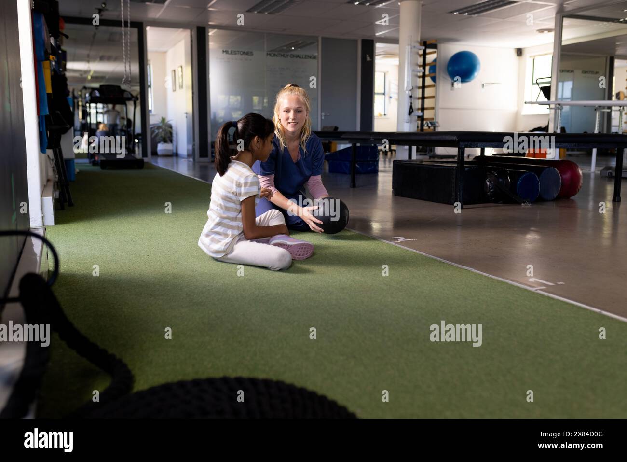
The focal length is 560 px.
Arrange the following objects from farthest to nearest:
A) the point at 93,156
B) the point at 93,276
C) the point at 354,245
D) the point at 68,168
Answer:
the point at 93,156 > the point at 68,168 > the point at 354,245 > the point at 93,276

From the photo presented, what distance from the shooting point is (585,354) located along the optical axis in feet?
4.87

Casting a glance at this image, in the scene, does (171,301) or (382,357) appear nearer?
(382,357)

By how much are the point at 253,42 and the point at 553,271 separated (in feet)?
32.0

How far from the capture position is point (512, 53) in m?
13.4

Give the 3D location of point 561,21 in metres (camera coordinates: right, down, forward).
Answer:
(4.26, -3.60, 9.61)

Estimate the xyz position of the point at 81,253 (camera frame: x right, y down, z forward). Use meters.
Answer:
(-1.12, 0.11, 2.68)

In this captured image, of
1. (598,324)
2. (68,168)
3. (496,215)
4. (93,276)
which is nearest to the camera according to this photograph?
(598,324)

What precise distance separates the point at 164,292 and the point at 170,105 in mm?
12781

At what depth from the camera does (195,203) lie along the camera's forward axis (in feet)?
14.9

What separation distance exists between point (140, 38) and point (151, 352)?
1003cm

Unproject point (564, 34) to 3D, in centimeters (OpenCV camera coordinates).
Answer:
(439, -344, 977)

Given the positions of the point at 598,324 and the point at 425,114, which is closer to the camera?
the point at 598,324

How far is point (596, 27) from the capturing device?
9.73 metres

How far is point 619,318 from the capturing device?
5.81 feet

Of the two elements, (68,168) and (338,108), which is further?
(338,108)

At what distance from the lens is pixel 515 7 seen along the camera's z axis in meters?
9.12

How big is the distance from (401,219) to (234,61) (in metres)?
8.18

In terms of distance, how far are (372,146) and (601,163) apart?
4697mm

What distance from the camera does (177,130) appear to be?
43.5ft

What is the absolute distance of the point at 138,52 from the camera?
10.4 meters

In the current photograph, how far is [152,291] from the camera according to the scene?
205 centimetres

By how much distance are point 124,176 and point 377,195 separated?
3.64 metres
